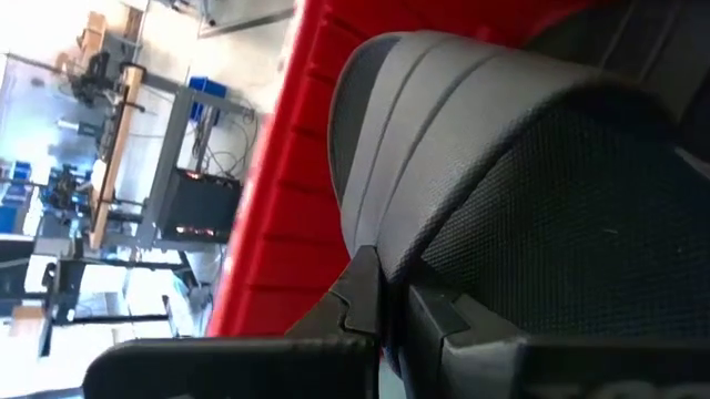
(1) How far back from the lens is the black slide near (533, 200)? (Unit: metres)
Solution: Approximately 0.129 m
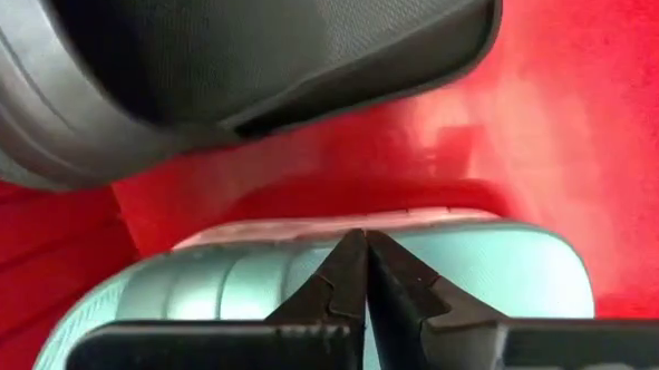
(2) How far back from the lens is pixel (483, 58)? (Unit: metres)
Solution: Approximately 0.181 m
